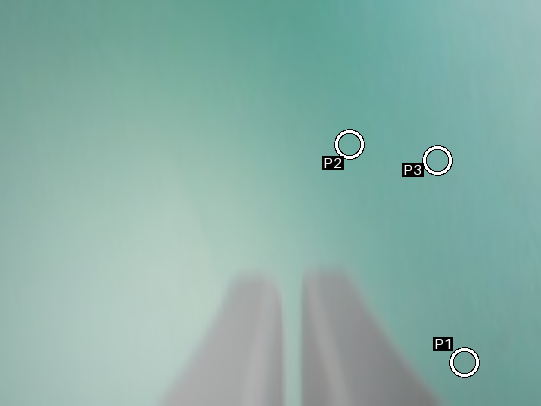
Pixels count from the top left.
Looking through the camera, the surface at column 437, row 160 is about 17.7 inches away.
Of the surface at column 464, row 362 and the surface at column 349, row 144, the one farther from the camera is the surface at column 349, row 144.
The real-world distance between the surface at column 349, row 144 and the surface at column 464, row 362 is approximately 5.0 inches.
